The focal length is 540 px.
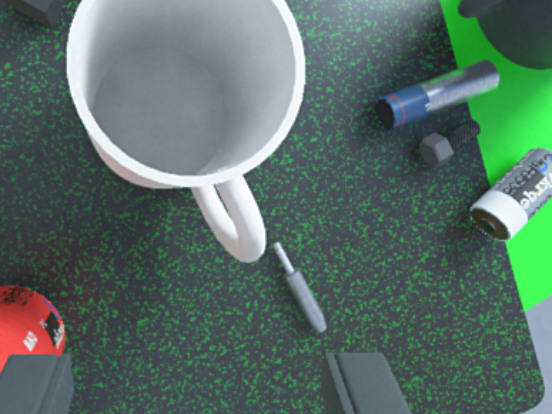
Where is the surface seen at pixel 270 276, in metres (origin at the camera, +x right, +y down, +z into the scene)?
(-0.003, 0.037, 0.287)

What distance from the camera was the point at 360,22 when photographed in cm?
29.8

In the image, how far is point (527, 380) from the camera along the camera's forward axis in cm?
33.5

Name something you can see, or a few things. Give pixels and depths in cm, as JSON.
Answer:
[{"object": "battery", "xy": [437, 94], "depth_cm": 29.2}, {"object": "plug", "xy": [301, 291], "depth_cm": 28.3}, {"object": "mug", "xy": [188, 79], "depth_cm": 26.7}, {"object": "bolt", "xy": [442, 146], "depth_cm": 29.7}]

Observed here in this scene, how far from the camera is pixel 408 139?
30.8 centimetres

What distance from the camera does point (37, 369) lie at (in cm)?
10.1

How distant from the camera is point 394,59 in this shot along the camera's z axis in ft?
1.00

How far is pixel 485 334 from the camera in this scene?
12.84 inches

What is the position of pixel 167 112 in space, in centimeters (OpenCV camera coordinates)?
(-5.4, -4.8, 26.5)

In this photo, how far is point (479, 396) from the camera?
32.6 cm

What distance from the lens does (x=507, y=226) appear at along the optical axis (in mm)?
297
